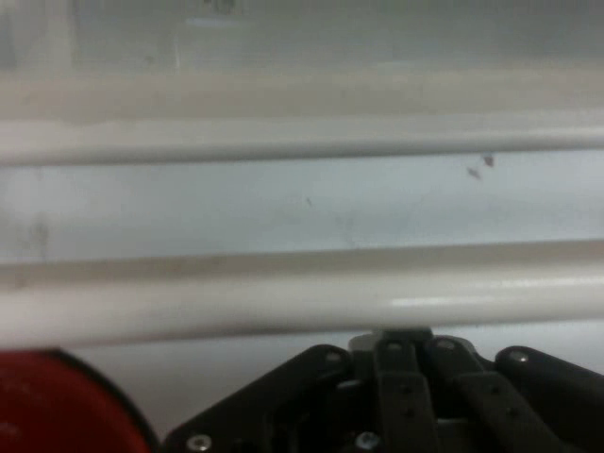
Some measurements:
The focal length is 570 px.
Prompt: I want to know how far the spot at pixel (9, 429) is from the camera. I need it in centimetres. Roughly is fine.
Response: The camera is 21 centimetres from the spot at pixel (9, 429).

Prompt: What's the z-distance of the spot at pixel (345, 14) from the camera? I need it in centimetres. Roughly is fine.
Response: 33 centimetres, roughly.

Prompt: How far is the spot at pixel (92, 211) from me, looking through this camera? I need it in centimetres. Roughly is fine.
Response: That's 29 centimetres.

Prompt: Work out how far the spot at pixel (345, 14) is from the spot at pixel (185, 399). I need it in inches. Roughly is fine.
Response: That's roughly 9 inches.

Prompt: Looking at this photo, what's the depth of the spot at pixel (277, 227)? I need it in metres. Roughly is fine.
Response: That's 0.29 metres.

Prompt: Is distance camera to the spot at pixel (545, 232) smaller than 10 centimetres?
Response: No.

